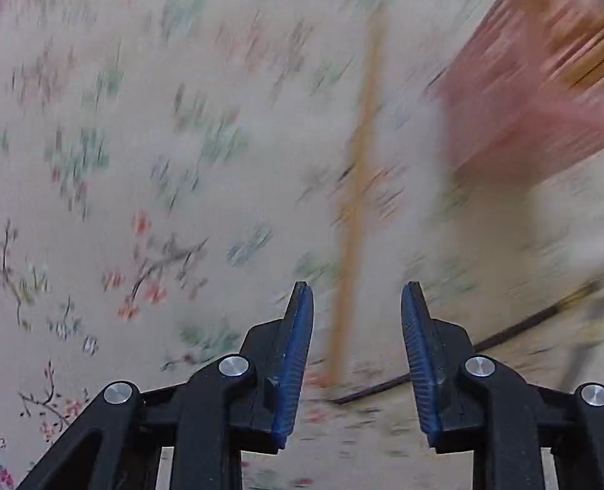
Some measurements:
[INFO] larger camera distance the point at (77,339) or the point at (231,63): point at (231,63)
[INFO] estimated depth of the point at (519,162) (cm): 19
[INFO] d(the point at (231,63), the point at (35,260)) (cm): 16
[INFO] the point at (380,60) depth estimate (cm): 22
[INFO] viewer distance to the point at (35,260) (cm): 18
